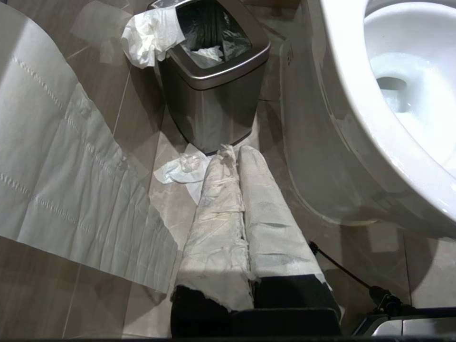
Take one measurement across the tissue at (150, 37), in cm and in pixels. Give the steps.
Actual span: about 10.6 cm
Opposite edges: (122, 47), (180, 28)
Apparent span = sqrt((180 - 122)^2 + (47 - 28)^2) = 61 px
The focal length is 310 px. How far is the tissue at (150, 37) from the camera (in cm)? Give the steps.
Depth = focal length * actual span / apparent span = 310 * 10.6 / 61 = 53.9 cm
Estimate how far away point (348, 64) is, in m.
0.384
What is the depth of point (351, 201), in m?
0.590
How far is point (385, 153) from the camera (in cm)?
33.4
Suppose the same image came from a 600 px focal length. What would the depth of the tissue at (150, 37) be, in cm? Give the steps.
Depth = focal length * actual span / apparent span = 600 * 10.6 / 61 = 104.3 cm
